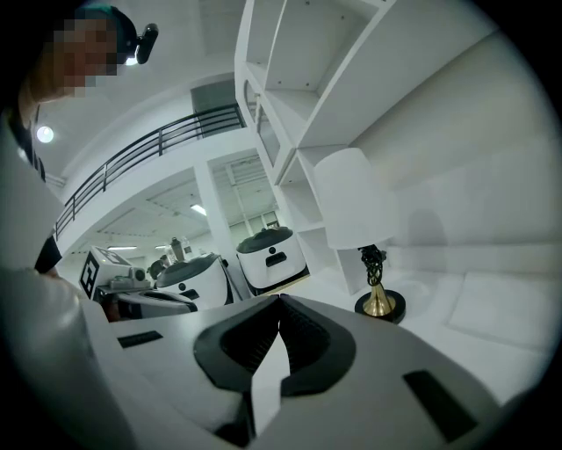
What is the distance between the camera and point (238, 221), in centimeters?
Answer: 346.4 centimeters
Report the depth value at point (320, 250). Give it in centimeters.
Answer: 65.6 centimeters
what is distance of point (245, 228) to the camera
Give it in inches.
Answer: 142.1 inches
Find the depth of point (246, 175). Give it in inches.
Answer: 109.4 inches
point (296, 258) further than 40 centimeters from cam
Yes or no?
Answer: yes
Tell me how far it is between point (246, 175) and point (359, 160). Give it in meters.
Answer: 2.909 meters
